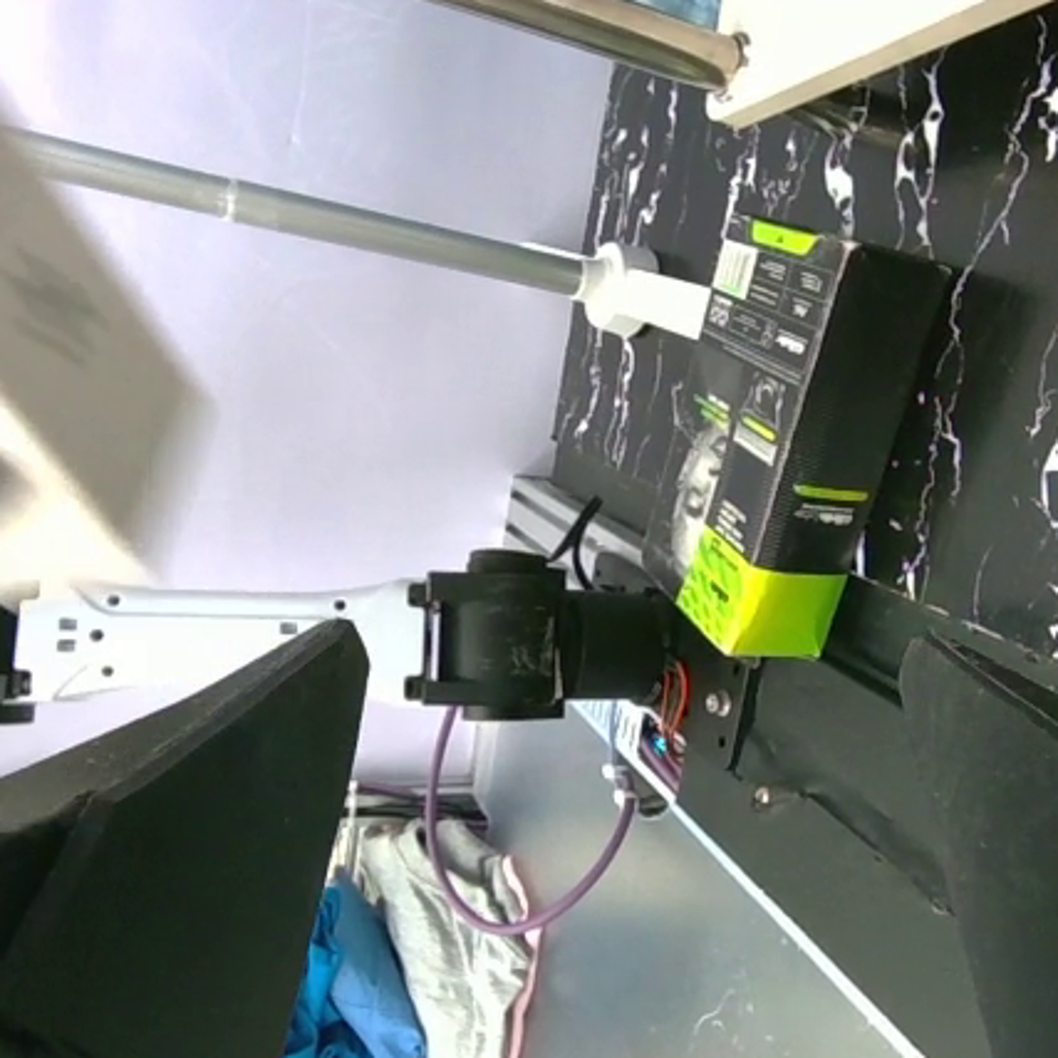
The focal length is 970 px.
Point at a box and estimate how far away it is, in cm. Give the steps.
Pixel: (818, 320)
Edge pixels: (727, 654), (843, 241)
Span in pixels = sqrt((843 - 727)^2 + (654 - 241)^2) = 429 px
Actual span ≈ 17.9 cm
Depth = focal length * actual span / span in pixels = 970 * 17.9 / 429 = 40.5 cm
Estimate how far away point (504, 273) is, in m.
0.60
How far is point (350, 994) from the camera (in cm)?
77.9
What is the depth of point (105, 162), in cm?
49.2
